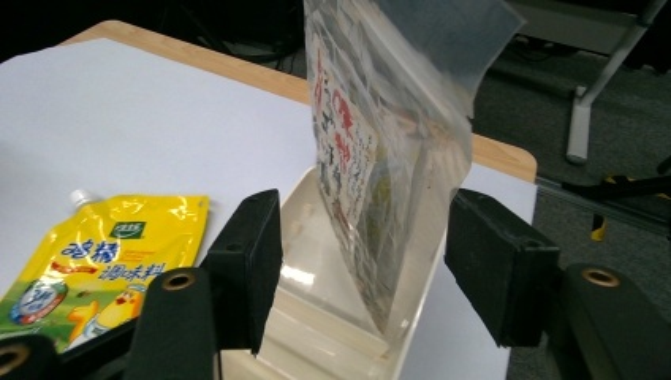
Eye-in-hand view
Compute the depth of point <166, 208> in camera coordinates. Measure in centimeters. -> 36.0 centimeters
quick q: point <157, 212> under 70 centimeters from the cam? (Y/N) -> Y
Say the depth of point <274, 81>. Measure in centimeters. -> 53.7 centimeters
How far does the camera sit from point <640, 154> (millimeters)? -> 1388 millimeters
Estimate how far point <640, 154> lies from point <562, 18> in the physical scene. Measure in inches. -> 25.1 inches
